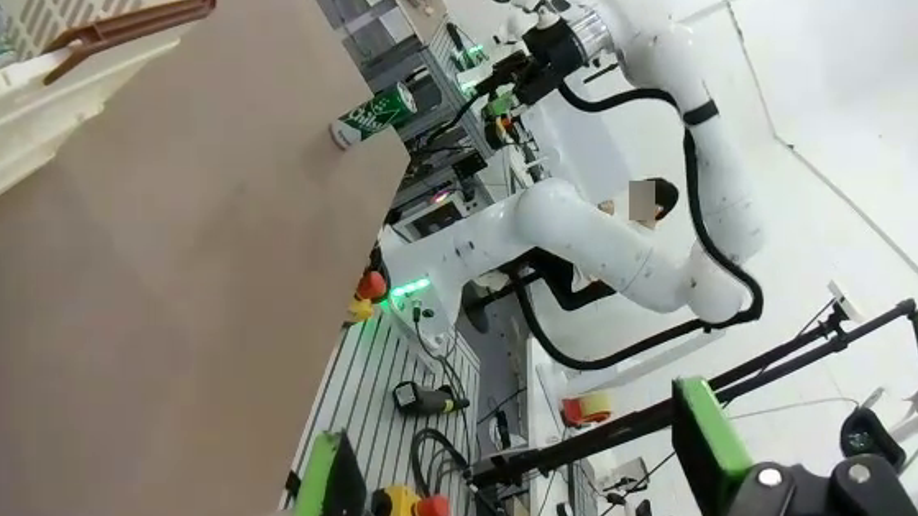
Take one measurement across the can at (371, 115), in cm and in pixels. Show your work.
Real size ~ 13.6 cm
Endpoints: (332, 137), (410, 95)
Size in pixels = sqrt((410 - 332)**2 + (137 - 95)**2) = 89 px
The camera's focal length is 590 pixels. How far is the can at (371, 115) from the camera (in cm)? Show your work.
Depth = focal length * real size / size in pixels = 590 * 13.6 / 89 = 90.2 cm
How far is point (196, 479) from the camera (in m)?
0.398
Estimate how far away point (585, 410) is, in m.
1.444
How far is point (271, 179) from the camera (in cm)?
66.1
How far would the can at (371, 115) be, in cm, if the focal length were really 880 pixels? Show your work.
Depth = focal length * real size / size in pixels = 880 * 13.6 / 89 = 134.5 cm
